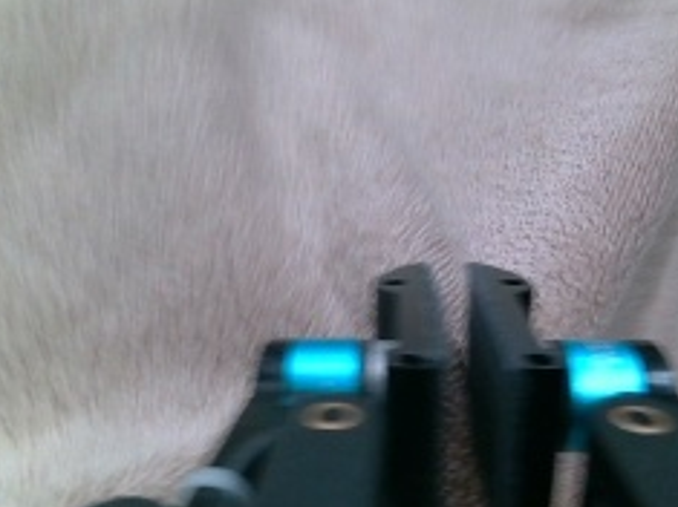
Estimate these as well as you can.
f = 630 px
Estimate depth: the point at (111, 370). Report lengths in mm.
roughly 127 mm
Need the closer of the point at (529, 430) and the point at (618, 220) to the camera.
the point at (529, 430)
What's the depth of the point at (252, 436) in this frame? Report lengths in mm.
roughly 73 mm
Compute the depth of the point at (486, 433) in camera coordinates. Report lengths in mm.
roughly 85 mm
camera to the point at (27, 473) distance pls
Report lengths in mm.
roughly 110 mm
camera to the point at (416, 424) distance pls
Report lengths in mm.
roughly 80 mm
